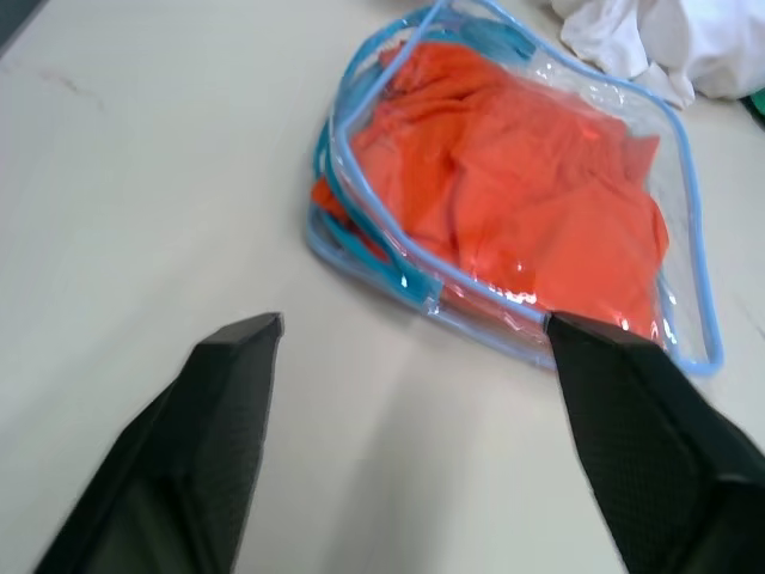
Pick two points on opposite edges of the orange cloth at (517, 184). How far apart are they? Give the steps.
True size ~ 15.7 cm
Edges: (371, 120), (665, 249)
Size in pixels = sqrt((665 - 371)**2 + (249 - 120)**2) = 321 px
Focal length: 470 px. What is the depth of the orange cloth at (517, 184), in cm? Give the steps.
Depth = focal length * true size / size in pixels = 470 * 15.7 / 321 = 23.0 cm
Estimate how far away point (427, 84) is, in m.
0.250
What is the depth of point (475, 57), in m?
0.271
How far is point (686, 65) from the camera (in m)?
0.454
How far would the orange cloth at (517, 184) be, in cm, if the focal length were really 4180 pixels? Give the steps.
Depth = focal length * true size / size in pixels = 4180 * 15.7 / 321 = 204.4 cm
